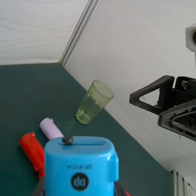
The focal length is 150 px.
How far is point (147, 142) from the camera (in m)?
0.684
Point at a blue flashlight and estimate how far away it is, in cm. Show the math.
Position in the image: (79, 165)
Opposite edges: (45, 188), (114, 188)
Apparent size = 114 - 45 = 69 px
True size ≈ 3.4 cm
Depth = focal length · true size / apparent size = 150 · 3.4 / 69 = 7.4 cm
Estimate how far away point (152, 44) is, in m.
0.595
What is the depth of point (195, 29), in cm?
18.6
